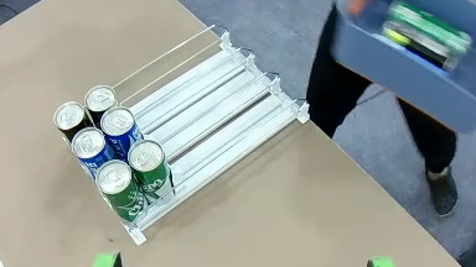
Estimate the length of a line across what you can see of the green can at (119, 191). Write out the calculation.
Actual span ≈ 4.6 cm
Edge pixels: (106, 198), (135, 184)
Span in pixels = sqrt((135 - 106)^2 + (198 - 184)^2) = 32 px
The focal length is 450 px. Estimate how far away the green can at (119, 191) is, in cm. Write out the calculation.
Depth = focal length * actual span / span in pixels = 450 * 4.6 / 32 = 64.7 cm
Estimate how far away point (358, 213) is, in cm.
72.0
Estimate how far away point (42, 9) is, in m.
0.981
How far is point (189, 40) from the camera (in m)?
0.910
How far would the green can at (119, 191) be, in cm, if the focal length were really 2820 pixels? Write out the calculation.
Depth = focal length * actual span / span in pixels = 2820 * 4.6 / 32 = 405.4 cm
